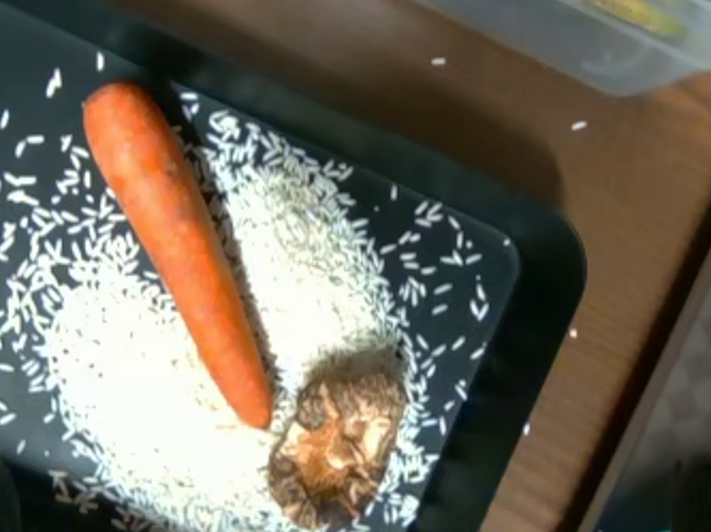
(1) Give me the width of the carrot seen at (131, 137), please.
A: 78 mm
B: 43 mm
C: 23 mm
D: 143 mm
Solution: C
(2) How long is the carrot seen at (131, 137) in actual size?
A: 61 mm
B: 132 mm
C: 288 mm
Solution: B
